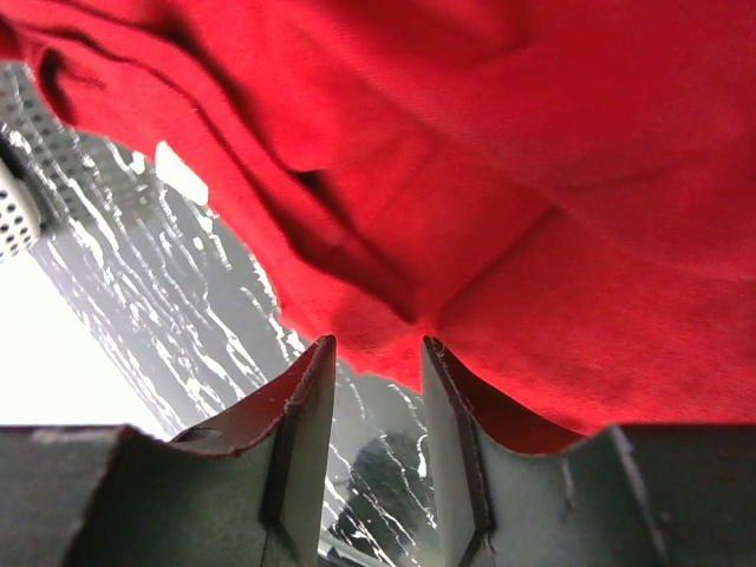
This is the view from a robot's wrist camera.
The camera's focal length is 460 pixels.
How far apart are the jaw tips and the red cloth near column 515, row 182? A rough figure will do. Around 7 centimeters to the red cloth.
